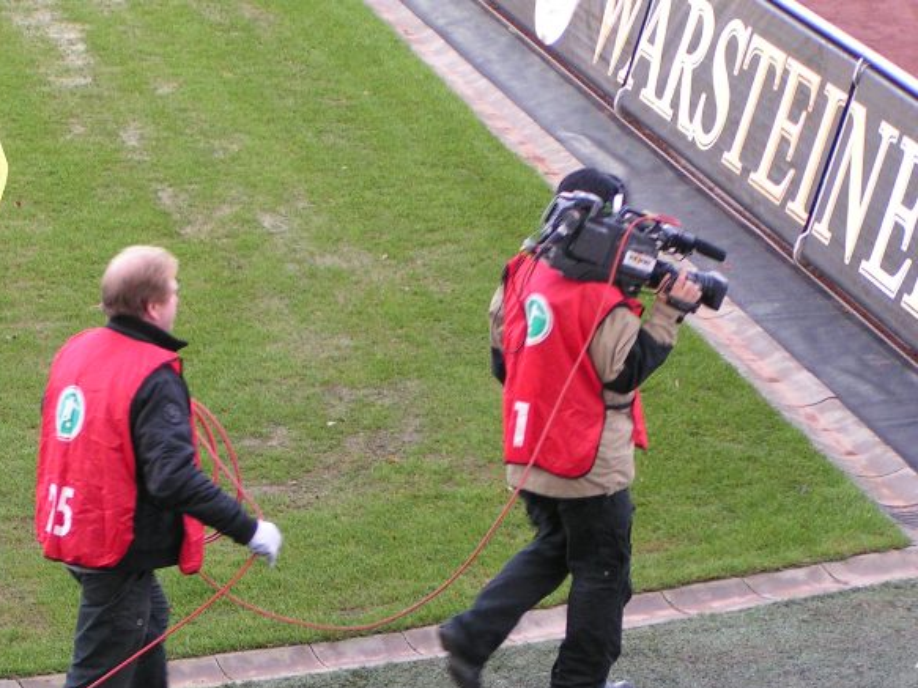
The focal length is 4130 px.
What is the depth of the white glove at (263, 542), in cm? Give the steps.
Edges: (274, 524), (260, 557)
Real span ≈ 10.6 cm
Span in pixels = √((274 - 260)² + (557 - 524)²) = 36 px
Depth = focal length × real span / span in pixels = 4130 × 10.6 / 36 = 1216.1 cm
